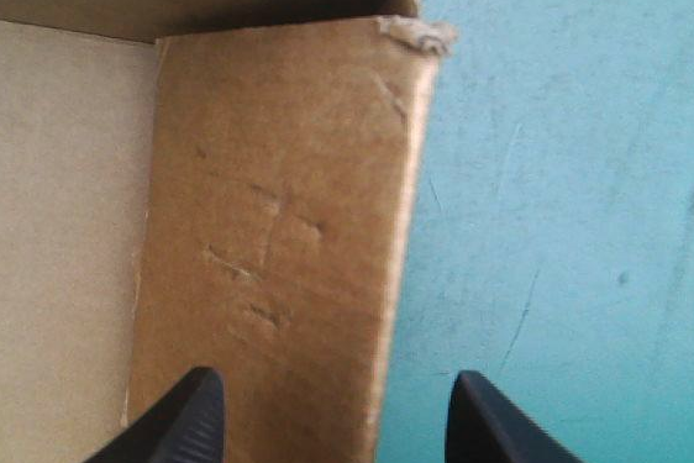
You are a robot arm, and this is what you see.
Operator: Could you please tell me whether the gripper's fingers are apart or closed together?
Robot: The gripper's two fingers are apart.
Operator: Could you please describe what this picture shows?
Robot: A worn brown cardboard box or flap lies against a scuffed teal surface, with two dark gripper fingers visible at the bottom edge.
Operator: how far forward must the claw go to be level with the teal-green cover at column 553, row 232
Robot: 0.101 m
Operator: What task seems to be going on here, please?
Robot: The gripper seems to be reaching for the edge of a piece of cardboard, perhaps to handle a box or its flap.
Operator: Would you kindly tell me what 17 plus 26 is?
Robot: It is 43.
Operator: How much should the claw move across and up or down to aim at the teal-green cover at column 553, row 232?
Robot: right: 0.077 m, then up: 0.004 m
